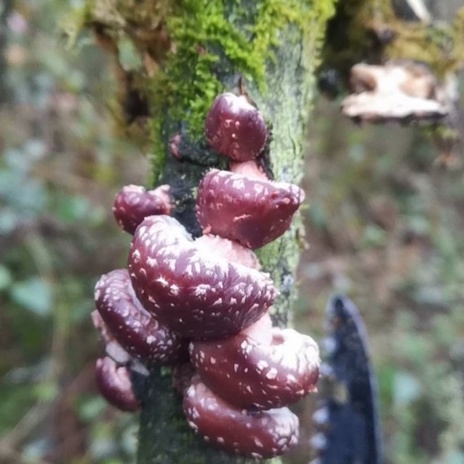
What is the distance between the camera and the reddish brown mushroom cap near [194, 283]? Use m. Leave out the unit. 0.23
